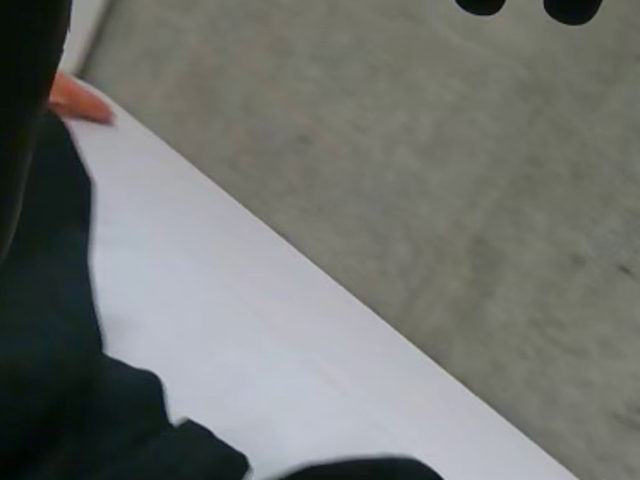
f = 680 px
When the surface at (436, 331) and the surface at (163, 93) are compared by camera distance, the farther is the surface at (163, 93).
Measured from the camera, the surface at (405, 40) is 67 centimetres away.
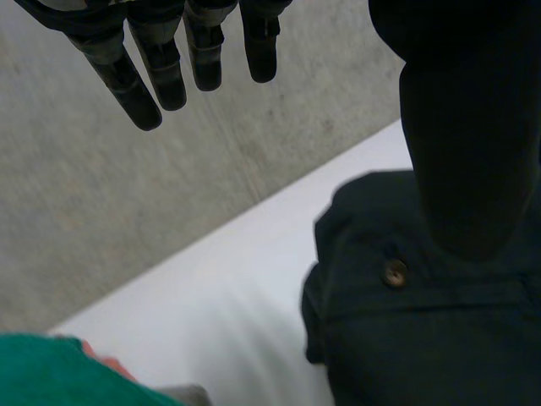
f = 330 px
When the surface at (251, 209) and the surface at (224, 269) are compared by camera distance, the farther is the surface at (251, 209).
Measured from the camera, the surface at (294, 92) is 67 centimetres away.
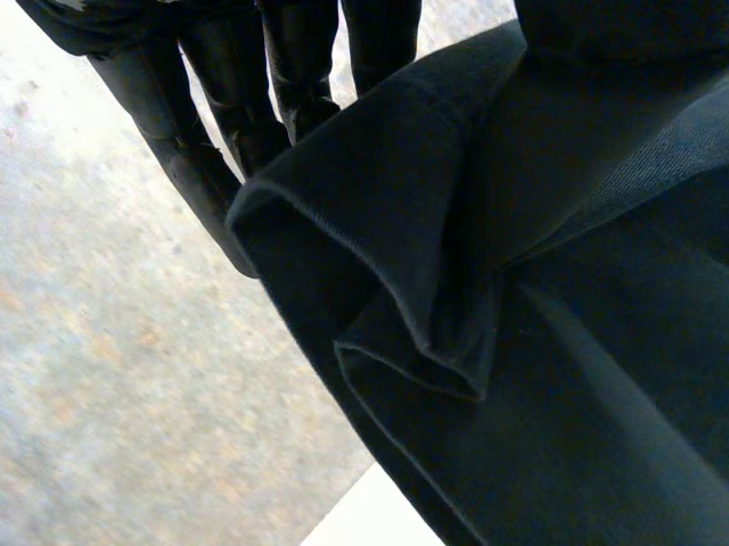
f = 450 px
When the surface at (124, 246) and the surface at (376, 474) are compared by camera distance, the farther is the surface at (376, 474).
Measured from the camera, the surface at (74, 168) is 64 centimetres away.
